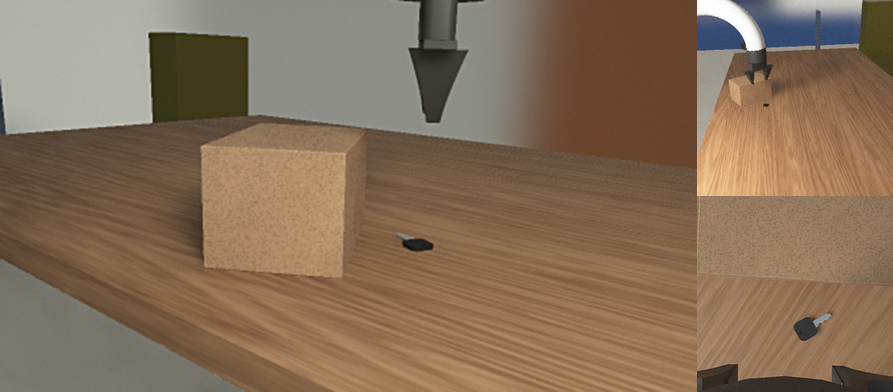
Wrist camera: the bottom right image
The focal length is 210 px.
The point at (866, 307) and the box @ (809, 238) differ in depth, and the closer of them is the box @ (809, 238).
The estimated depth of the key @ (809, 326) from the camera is 0.24 m.
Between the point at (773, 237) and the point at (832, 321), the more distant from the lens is the point at (832, 321).
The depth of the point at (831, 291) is 0.24 m.
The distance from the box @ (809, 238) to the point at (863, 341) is 0.15 m.
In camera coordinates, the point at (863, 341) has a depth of 0.25 m.
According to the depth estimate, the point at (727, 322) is 0.24 m from the camera.
